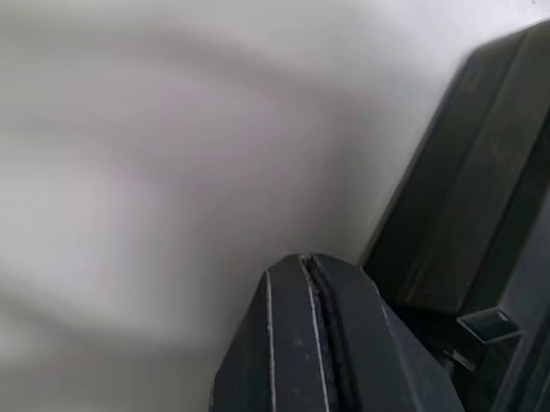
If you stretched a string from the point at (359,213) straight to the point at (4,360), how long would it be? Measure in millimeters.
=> 73 mm
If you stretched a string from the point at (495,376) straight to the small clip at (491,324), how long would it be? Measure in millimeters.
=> 8 mm
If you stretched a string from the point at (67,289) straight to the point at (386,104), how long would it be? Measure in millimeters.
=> 77 mm
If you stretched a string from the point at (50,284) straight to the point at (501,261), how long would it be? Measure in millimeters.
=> 71 mm
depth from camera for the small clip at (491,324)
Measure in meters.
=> 0.077 m
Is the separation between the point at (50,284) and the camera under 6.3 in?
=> yes
